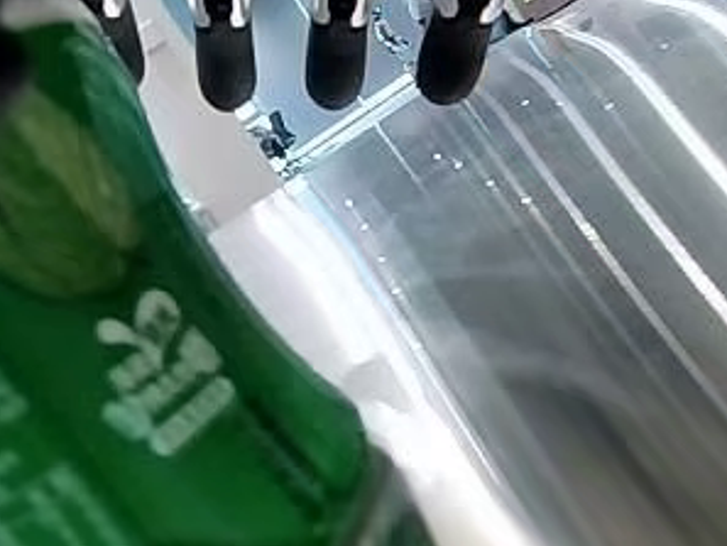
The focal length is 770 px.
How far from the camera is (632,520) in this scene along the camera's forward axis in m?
0.146

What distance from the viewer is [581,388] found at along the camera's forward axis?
170mm

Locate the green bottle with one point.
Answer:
(118,412)

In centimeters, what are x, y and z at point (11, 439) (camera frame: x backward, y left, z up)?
(-7.8, 3.7, -1.7)

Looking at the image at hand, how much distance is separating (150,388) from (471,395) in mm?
107

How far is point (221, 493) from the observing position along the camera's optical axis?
0.085 meters

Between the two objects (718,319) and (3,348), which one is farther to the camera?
(718,319)

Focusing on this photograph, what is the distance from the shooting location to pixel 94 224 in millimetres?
77

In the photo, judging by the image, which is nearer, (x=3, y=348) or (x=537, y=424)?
(x=3, y=348)

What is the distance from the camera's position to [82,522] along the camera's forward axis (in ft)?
0.268

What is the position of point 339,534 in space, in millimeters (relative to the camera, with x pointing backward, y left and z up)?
(-92, 3, -30)

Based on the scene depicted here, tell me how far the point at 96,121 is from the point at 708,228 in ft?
0.547

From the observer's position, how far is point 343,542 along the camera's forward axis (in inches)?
3.65

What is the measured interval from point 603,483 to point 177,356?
9.9 cm

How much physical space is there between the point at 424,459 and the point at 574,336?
0.056m

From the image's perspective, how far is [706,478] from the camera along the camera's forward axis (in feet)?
0.493

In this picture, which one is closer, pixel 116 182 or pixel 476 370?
pixel 116 182

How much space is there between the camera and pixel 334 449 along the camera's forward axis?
0.093 m
